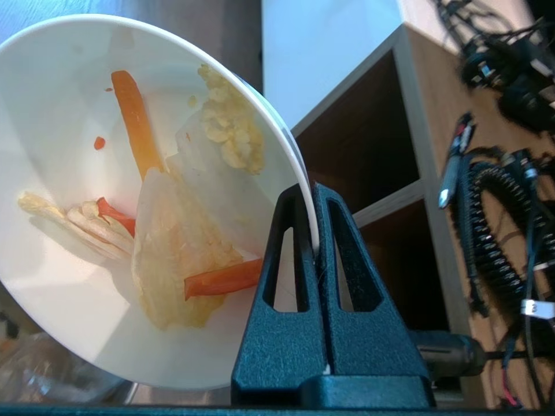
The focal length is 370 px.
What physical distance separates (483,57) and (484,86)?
38mm

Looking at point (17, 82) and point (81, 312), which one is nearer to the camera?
point (17, 82)

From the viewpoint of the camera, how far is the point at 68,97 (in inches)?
5.25

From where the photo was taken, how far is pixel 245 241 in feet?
0.496

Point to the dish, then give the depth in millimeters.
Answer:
(52, 190), 151 millimeters

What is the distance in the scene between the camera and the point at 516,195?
1.132 ft

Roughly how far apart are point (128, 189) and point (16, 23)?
2.301 feet

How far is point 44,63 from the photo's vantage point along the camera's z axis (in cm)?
11.8

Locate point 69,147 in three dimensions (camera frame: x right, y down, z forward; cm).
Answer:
(-8.2, -2.4, 14.7)

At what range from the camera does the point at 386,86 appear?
1.530 feet

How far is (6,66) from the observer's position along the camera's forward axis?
0.115 meters

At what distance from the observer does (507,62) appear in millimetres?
429

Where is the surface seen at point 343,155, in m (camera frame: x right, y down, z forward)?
(0.107, -0.085, 0.603)

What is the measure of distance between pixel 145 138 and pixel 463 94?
0.396m

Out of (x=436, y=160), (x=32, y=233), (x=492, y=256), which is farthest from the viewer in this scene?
(x=436, y=160)

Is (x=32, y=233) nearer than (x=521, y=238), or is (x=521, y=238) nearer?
(x=32, y=233)

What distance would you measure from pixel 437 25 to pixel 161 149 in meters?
0.450

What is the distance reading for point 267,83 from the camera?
30.42 inches
